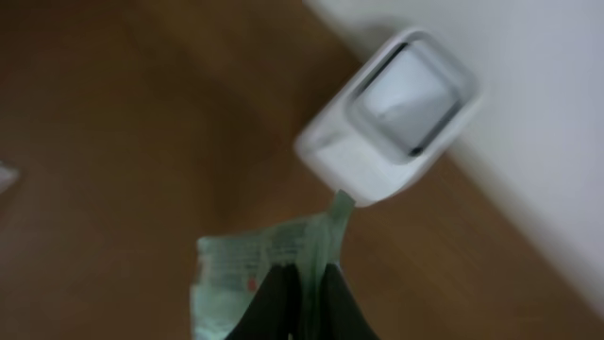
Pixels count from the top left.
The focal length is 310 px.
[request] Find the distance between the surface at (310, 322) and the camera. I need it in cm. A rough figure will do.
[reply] approx. 8 cm
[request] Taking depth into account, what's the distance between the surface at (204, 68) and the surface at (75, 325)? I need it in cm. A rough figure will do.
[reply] approx. 23 cm
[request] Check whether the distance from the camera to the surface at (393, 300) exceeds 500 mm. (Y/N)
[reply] N
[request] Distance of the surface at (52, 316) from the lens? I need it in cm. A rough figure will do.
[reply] approx. 20 cm
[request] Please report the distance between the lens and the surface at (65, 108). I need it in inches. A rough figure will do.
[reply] approx. 10 in
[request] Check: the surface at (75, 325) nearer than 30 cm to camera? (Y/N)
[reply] Y
